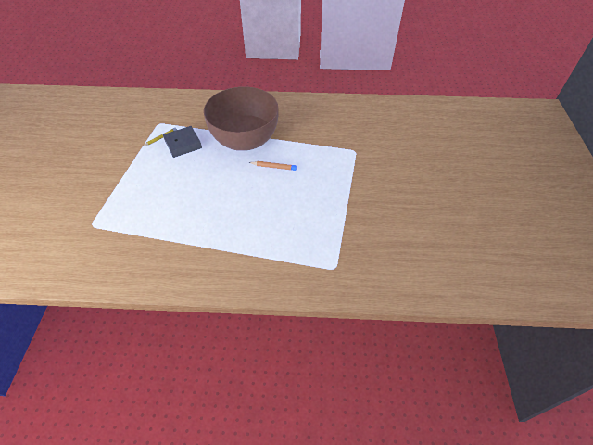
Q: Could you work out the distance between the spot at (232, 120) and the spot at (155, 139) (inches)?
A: 9.0 inches
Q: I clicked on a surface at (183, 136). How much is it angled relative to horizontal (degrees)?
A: 0 degrees
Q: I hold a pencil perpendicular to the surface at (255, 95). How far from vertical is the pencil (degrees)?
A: 85 degrees
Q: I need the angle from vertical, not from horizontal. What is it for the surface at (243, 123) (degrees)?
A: 90 degrees
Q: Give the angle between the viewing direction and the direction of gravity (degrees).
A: 38 degrees
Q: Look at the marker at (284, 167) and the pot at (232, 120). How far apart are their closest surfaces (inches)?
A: 1.7 inches
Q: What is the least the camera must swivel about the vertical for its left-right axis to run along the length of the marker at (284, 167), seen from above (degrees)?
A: 9 degrees
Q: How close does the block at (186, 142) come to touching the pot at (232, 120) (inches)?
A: 1.4 inches
